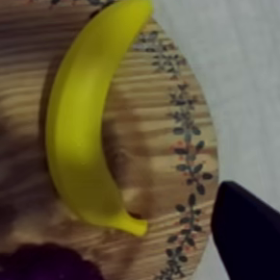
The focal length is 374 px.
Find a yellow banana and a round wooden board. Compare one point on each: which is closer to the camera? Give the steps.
Yellow banana: pixel (86, 129), depth: about 23.2 cm
Round wooden board: pixel (187, 118), depth: about 26.7 cm
Compare the depths: 23.2 < 26.7
Answer: yellow banana
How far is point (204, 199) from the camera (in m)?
0.27
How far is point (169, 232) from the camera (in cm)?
26.9
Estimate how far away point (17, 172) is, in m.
0.26
